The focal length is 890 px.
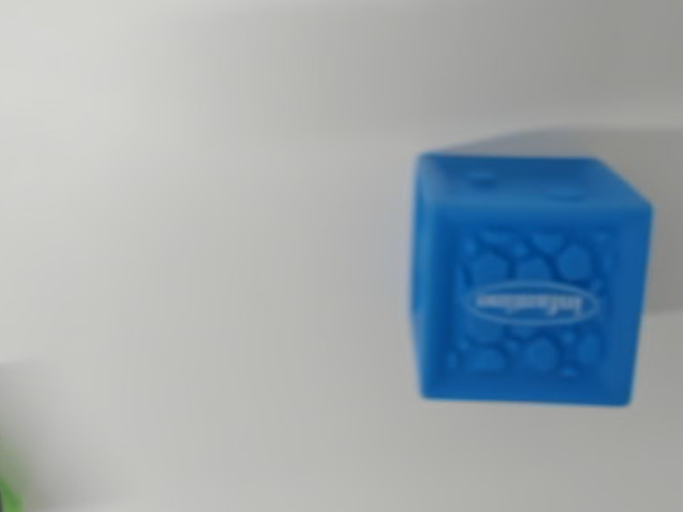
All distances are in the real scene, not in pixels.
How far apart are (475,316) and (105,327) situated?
0.120 metres

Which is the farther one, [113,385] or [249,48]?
[113,385]

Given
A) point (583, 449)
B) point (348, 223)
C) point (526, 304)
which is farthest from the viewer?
point (583, 449)

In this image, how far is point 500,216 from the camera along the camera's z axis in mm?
212

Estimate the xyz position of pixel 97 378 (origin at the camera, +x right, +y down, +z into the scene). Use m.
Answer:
(-0.076, 0.038, 0.284)

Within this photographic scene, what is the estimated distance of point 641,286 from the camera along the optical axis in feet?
0.706

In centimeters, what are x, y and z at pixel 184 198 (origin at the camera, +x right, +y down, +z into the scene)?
(-4.6, -1.7, 26.4)

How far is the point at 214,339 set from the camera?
0.911 ft

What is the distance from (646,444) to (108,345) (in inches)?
6.73

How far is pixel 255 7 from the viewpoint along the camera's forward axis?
0.805 feet

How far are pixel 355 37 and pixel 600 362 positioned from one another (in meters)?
0.109

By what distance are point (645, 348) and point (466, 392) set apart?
0.256ft

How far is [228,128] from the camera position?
25.7 centimetres

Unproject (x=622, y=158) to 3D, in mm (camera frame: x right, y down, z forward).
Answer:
(81, -28, 255)

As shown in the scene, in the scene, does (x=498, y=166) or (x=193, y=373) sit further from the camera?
(x=193, y=373)

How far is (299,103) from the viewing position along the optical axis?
253mm

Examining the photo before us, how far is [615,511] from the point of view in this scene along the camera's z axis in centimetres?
29.1

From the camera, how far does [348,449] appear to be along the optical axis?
0.945 ft

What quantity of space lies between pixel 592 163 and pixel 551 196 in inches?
1.49

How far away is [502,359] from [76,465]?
149mm

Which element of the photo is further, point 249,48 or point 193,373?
point 193,373

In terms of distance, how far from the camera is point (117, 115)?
0.842 ft

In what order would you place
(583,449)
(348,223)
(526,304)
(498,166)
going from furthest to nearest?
(583,449) > (348,223) > (498,166) > (526,304)
